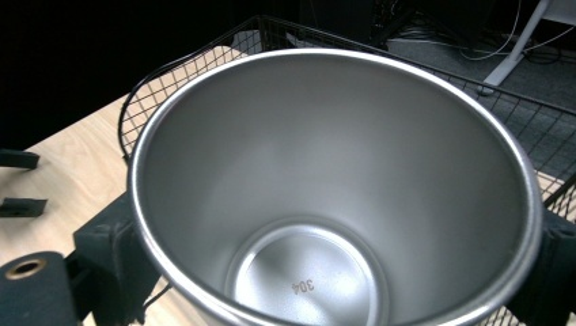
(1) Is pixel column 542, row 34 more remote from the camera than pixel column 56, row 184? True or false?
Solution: true
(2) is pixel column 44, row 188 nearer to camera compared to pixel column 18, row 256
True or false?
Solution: false
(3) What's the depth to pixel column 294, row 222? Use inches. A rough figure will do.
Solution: 5
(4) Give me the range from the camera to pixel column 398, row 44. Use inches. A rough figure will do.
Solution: 72
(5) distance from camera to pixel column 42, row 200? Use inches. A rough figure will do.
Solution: 14
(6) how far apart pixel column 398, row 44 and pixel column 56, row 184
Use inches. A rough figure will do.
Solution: 76
